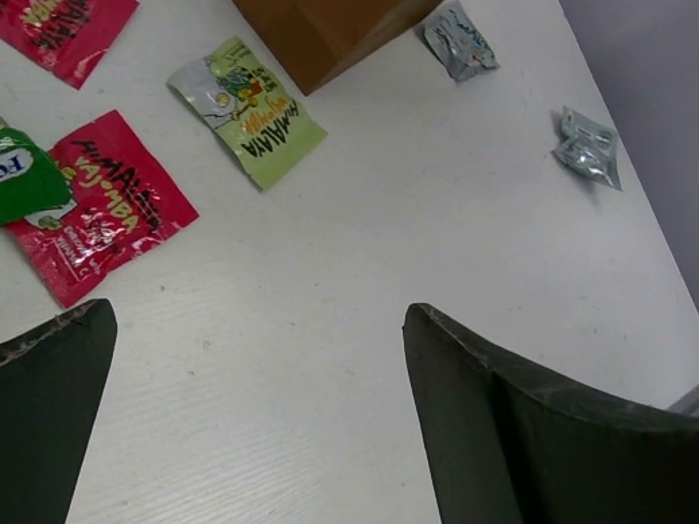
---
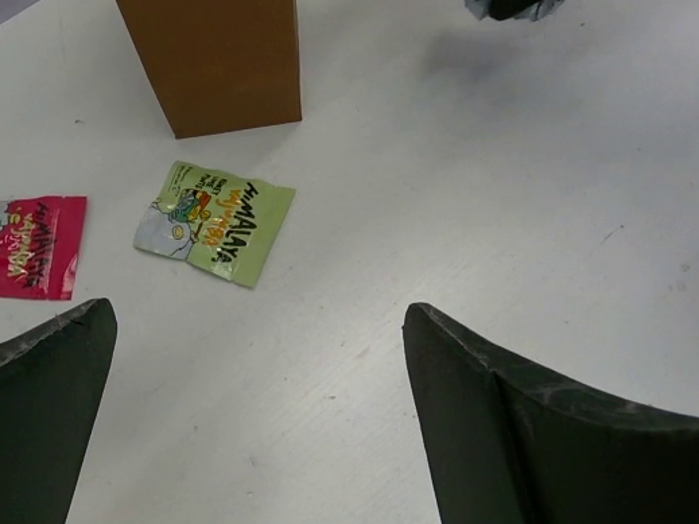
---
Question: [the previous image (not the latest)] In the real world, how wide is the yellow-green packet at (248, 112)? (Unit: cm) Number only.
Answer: 10.6

